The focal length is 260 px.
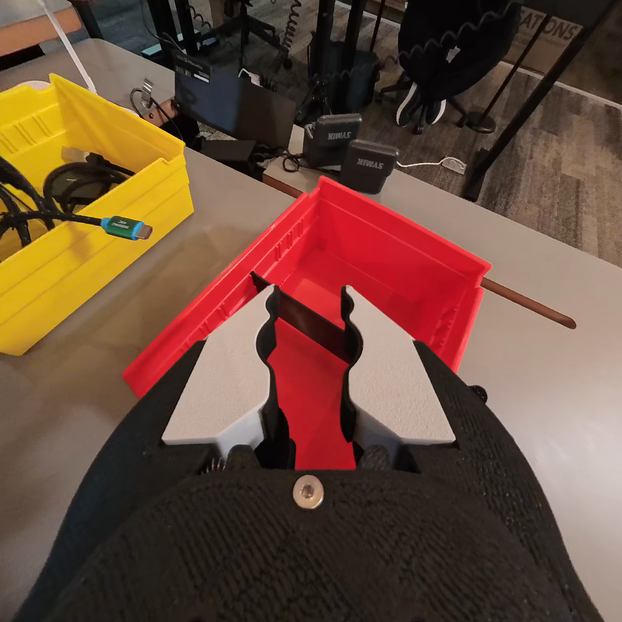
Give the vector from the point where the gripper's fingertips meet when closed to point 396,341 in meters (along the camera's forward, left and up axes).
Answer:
(-0.059, -0.031, -0.024)

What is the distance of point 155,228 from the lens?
0.337 m

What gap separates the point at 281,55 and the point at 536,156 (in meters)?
1.889

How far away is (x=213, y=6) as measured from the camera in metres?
2.030

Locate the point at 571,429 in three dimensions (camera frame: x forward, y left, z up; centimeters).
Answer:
(31.1, -31.1, -14.1)

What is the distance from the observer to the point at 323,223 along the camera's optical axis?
0.347m

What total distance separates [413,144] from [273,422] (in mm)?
2187

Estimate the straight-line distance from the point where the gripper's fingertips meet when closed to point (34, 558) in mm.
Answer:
315

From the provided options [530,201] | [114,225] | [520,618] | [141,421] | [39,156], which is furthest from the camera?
[530,201]

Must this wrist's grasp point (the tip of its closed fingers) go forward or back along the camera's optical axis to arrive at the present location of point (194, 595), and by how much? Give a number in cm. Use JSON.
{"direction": "back", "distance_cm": 11.5}

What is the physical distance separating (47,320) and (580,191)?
2704 mm

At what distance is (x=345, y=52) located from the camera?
1515 mm

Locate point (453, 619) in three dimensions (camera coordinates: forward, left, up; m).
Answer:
(0.037, -0.020, -0.043)

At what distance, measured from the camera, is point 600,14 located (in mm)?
883

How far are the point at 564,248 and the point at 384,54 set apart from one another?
9.533 feet

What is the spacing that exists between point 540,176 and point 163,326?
2.477 m

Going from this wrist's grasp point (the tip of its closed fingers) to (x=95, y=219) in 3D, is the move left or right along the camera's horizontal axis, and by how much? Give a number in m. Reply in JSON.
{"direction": "left", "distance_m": 0.194}

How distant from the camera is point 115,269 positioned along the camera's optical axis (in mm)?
317

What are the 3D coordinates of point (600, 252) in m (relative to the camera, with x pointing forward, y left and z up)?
(1.520, -1.686, 0.341)

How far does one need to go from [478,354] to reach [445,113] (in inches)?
95.90

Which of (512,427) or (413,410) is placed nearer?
(413,410)

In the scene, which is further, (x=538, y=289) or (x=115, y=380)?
(x=538, y=289)

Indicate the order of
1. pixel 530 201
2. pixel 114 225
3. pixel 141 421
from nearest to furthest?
pixel 141 421 < pixel 114 225 < pixel 530 201

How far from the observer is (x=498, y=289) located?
395 mm

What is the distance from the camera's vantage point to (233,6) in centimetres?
179.8

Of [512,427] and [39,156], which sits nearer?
[512,427]

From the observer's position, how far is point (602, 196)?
5.824 feet
